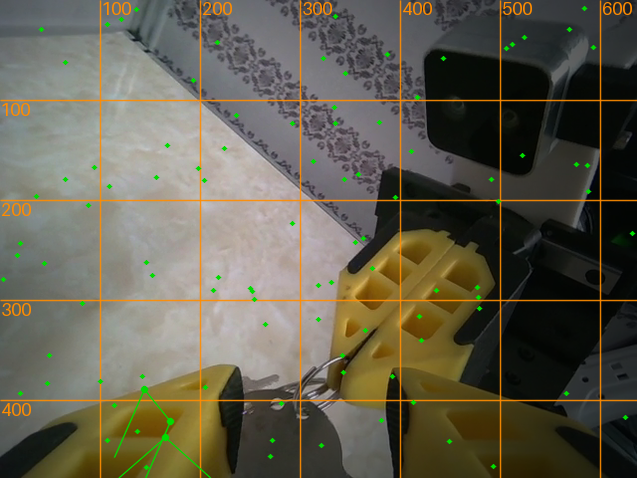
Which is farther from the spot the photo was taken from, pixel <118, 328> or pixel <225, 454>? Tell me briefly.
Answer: Looking at pixel <118, 328> and pixel <225, 454>, the one further back is pixel <118, 328>.
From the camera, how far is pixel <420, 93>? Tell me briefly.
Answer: Pixel <420, 93> appears at a camera distance of 607 millimeters.
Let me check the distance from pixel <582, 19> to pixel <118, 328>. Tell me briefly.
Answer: distance from pixel <582, 19> to pixel <118, 328> is roughly 652 millimeters
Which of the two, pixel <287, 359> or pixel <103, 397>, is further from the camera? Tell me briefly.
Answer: Given pixel <287, 359> and pixel <103, 397>, the farther one from the lens is pixel <287, 359>.
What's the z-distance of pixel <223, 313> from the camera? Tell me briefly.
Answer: From where the picture was taken, pixel <223, 313> is about 417 millimeters away.
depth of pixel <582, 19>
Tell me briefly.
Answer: The estimated depth of pixel <582, 19> from the camera is 499 millimeters.
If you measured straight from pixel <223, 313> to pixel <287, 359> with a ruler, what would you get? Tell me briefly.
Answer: Straight-line distance, pixel <223, 313> to pixel <287, 359>: 86 millimeters.
